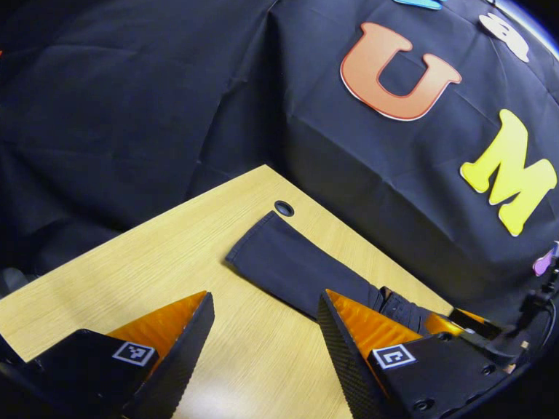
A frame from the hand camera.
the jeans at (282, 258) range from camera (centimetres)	39
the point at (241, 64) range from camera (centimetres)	58
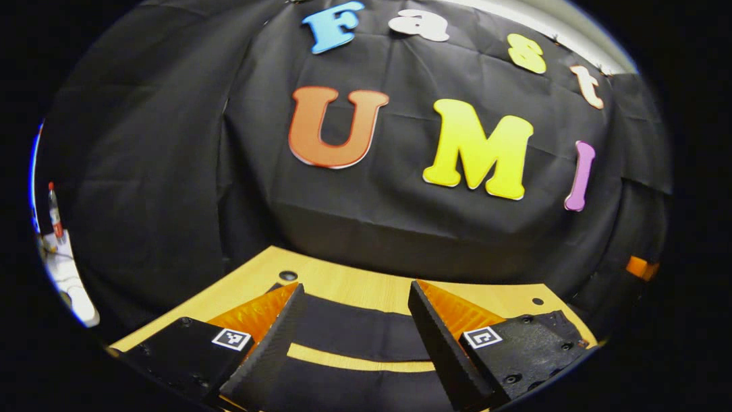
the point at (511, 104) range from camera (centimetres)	52
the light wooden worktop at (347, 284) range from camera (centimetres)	56
